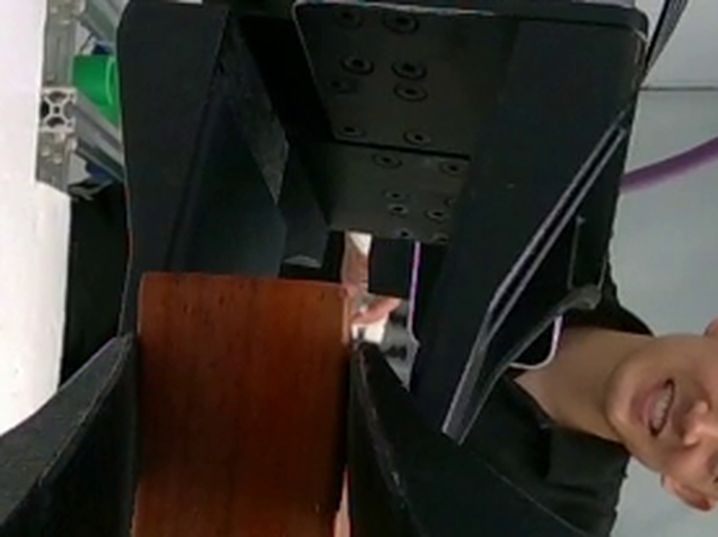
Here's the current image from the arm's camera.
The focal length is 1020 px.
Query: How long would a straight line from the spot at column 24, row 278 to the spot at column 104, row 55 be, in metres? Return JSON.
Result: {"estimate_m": 0.227}
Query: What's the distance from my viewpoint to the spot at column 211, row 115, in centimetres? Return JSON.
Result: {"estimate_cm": 16.6}
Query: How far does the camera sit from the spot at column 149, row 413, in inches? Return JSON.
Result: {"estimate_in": 5.4}
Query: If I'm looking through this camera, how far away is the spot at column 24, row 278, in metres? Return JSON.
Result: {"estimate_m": 0.745}
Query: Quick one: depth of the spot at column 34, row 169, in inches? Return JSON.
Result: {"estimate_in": 29.9}
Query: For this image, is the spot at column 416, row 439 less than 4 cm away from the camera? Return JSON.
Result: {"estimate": false}
